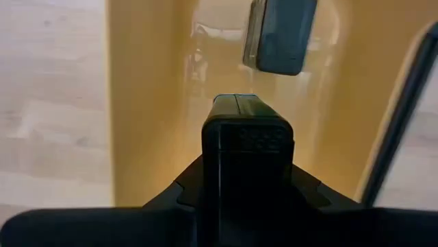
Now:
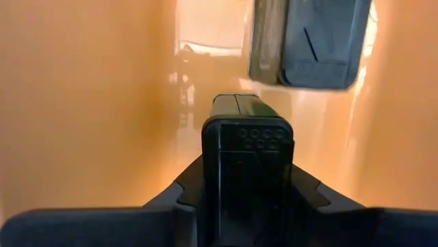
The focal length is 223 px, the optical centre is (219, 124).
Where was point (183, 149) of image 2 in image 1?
[192, 113]
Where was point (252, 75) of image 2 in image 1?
[244, 61]
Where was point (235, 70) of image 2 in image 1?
[235, 53]
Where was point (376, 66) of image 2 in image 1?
[341, 57]
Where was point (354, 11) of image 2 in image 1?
[301, 25]
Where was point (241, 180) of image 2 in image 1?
moved
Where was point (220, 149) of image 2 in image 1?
moved
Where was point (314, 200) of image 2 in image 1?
on the gripper
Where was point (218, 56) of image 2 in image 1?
[223, 43]
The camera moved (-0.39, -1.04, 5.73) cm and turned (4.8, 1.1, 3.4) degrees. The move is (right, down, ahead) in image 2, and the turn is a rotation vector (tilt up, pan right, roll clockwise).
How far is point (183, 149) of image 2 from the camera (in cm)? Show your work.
In image 1: (192, 113)
Lens distortion: small
Without the rotation = (192, 113) rotated by (-4.8, -1.1, -3.4) degrees = (188, 133)
Shift in y = 133 - 149 = -16 px
Pixels from centre = 133 - 124 = 9 px
Depth = (focal length · move down - pixels from centre · move ahead) / shift = (223 · (-1.04) - 9 · 5.73) / (-16) = (-231.92 - 51.57) / (-16) = -283.49 / (-16) = 17.7 cm
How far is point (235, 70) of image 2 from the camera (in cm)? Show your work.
In image 1: (235, 53)
Lens distortion: small
Without the rotation = (235, 53) rotated by (-4.8, -1.1, -3.4) degrees = (227, 72)
Shift in x = 227 - 235 = -8 px, too small to triangulate
Depth by eye ≈ 15.7 cm
